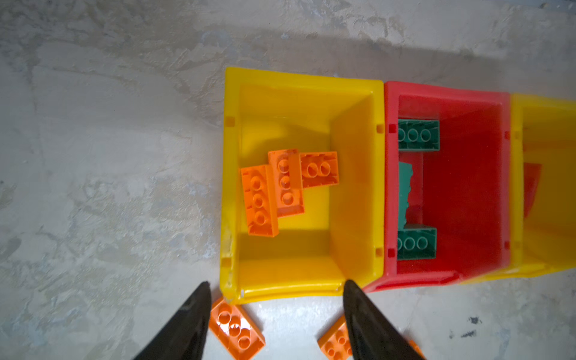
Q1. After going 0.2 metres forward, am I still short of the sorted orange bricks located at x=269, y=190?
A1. no

